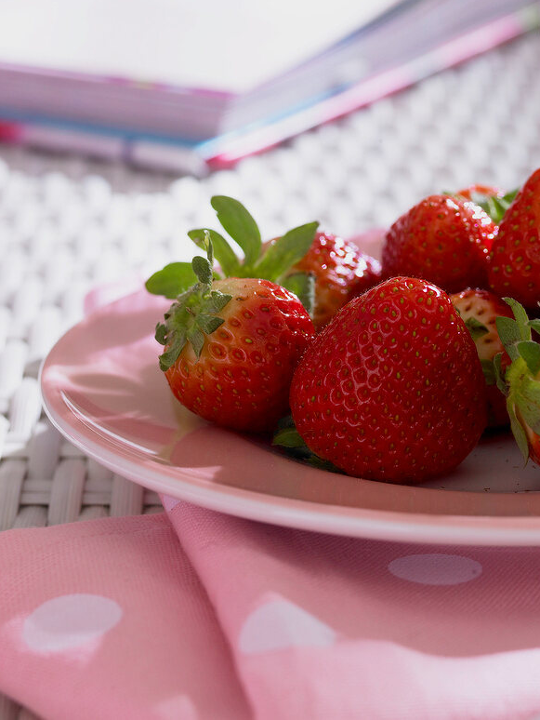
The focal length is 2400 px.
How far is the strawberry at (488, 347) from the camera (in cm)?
46.6
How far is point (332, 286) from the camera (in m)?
0.489
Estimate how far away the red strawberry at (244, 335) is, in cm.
45.5
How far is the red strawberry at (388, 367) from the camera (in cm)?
44.3
